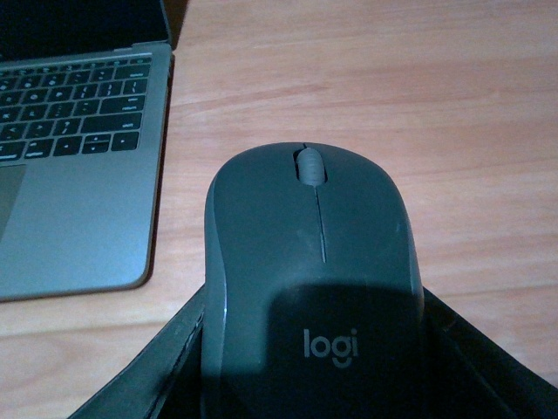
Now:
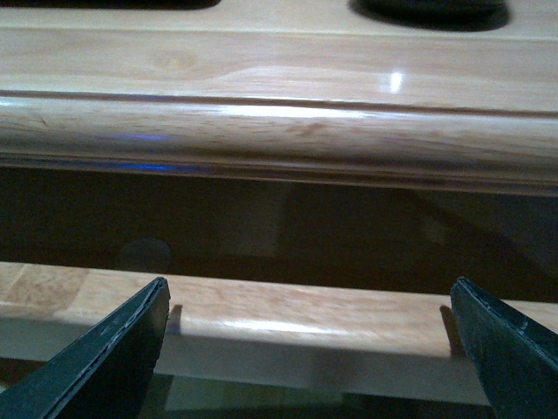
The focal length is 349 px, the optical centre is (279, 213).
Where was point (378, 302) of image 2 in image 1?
out of view
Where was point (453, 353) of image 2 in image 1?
out of view
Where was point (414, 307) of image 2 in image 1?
out of view
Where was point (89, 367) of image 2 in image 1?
on the gripper
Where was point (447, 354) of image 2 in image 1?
out of view
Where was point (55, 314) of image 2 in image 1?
out of view
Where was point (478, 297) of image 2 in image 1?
on the gripper
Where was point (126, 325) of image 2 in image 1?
on the gripper
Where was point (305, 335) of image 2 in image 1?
out of view
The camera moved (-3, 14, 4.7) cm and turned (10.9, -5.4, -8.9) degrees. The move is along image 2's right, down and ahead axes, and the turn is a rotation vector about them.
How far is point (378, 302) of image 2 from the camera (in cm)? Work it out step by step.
Match in image 1: out of view, so can't triangulate
Estimated depth ≈ 11.5 cm
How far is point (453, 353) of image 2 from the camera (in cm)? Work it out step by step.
Match in image 1: out of view, so can't triangulate
Estimated depth ≈ 10.2 cm
